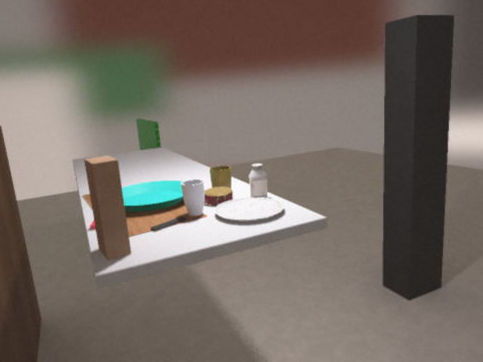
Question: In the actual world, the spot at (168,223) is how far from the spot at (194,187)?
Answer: roughly 10.9 cm

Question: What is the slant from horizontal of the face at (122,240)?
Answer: roughly 90 degrees

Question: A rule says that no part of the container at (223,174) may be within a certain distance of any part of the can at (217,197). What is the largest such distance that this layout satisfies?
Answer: roughly 1.7 cm

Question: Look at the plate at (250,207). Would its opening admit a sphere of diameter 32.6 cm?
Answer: no

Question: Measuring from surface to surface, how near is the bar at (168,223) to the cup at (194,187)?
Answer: roughly 2.3 cm

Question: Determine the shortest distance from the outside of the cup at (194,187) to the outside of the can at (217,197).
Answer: roughly 4.4 cm

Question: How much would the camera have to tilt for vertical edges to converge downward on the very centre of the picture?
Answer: roughly 76 degrees

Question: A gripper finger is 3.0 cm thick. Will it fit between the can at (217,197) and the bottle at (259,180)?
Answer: yes

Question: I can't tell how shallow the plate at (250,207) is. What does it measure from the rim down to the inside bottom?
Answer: roughly 1.0 cm

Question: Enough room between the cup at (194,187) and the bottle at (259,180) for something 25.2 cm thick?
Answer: no

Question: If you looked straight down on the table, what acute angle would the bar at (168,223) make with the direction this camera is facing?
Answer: roughly 45 degrees

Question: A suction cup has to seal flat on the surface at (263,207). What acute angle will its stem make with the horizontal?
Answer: roughly 88 degrees

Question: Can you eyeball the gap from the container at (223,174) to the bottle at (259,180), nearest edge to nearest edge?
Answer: roughly 8.2 cm

